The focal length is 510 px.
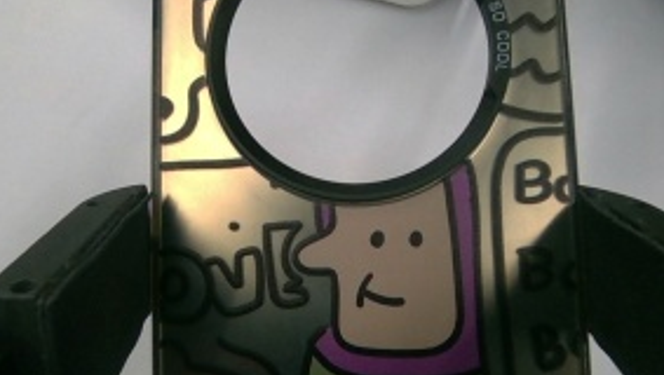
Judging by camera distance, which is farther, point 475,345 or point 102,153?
point 102,153

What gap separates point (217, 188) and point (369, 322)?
0.108 feet

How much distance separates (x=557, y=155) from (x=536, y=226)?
0.01 m

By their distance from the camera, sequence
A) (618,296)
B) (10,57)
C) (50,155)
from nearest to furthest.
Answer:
(618,296), (50,155), (10,57)

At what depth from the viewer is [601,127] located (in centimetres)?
25.6

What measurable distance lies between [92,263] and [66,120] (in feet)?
0.71

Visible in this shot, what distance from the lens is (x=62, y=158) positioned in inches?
9.45

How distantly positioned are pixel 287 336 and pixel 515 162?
0.151 ft

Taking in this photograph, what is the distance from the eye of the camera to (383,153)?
0.25 meters

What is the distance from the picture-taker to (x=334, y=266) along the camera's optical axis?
8.2 centimetres

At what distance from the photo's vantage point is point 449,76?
0.27m

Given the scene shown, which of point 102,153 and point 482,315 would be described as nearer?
point 482,315

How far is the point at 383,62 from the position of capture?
27.8cm

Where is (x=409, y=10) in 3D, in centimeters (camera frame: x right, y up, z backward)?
(4.5, 10.4, -30.0)

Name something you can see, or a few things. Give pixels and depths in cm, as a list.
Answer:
- case [393, 289]: 8.1 cm

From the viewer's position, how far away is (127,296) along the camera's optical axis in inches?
3.03

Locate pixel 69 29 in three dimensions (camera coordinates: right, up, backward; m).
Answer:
(-0.155, 0.093, -0.287)

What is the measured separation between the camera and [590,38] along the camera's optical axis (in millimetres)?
289
